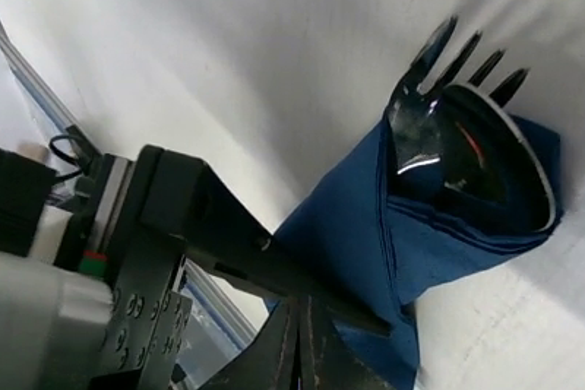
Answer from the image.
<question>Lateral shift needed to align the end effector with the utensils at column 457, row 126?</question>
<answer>1.4 in to the right</answer>
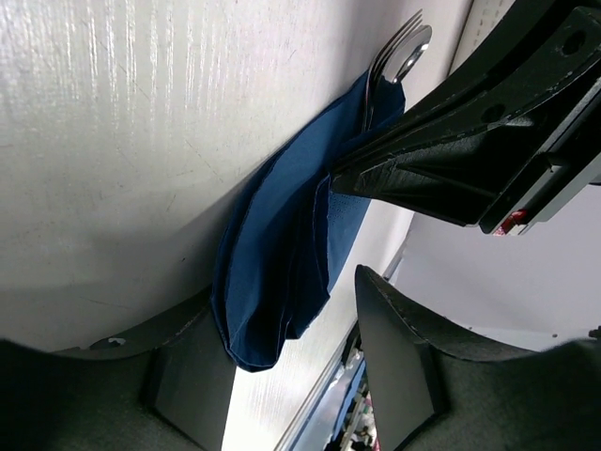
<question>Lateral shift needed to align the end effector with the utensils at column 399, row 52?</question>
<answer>2.2 in to the right</answer>
